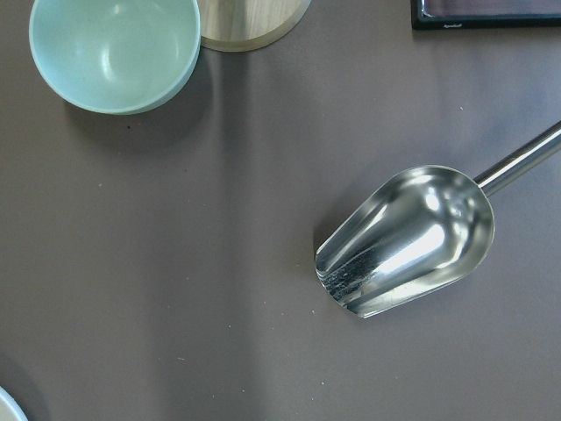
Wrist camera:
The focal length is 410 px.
- Tell me the distance from the viewpoint to the surface at (541,250). Give it in centimeters. Tell me briefly.
- Seen from the camera, the surface at (541,250) lies at a depth of 35.9 cm.
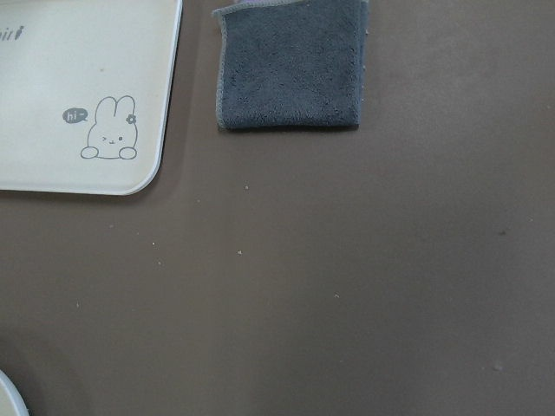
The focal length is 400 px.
- Tell me the distance from the viewpoint to the surface at (77,384). Give it in centimeters. Tell me briefly.
- Seen from the camera, the surface at (77,384) lies at a depth of 34.6 cm.
